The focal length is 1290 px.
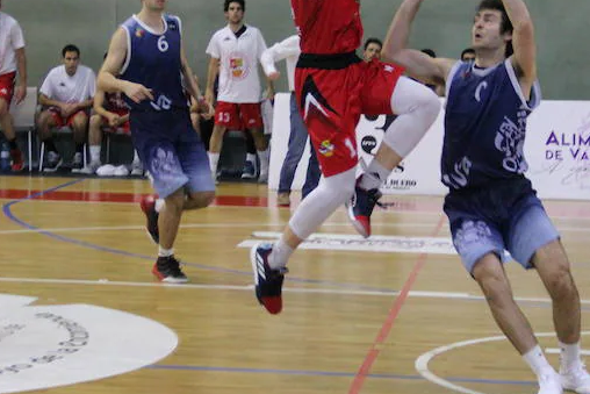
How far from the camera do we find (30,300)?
7.89 meters

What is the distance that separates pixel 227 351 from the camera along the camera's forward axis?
265 inches

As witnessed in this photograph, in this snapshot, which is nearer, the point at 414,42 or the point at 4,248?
the point at 4,248

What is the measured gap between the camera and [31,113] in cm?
1718

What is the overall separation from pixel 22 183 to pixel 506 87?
1054 centimetres

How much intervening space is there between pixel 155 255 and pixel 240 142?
7455 millimetres

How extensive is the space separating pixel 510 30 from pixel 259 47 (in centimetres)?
978

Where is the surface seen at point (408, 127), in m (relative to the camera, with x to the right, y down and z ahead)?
(0.56, -0.35, 6.38)

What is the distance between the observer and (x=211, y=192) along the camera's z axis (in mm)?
8498

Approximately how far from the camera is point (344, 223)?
39.5ft

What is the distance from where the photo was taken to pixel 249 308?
7926 millimetres

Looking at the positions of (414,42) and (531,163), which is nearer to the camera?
(531,163)

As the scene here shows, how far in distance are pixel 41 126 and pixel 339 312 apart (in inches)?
378

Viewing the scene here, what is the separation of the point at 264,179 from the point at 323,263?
624 cm

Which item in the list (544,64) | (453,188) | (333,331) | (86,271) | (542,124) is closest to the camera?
(453,188)

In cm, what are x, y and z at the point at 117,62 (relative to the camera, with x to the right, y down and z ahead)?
(-117, -89, 848)

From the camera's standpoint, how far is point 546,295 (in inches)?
334

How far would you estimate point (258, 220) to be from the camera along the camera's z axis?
12226 millimetres

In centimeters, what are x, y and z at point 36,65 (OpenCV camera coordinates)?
(-358, -182, 1777)

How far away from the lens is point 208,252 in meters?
10.1

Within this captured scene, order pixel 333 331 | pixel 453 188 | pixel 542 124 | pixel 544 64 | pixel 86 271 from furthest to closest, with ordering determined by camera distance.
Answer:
pixel 544 64, pixel 542 124, pixel 86 271, pixel 333 331, pixel 453 188

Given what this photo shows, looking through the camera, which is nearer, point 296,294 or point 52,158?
point 296,294

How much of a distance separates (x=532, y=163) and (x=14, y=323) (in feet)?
27.7
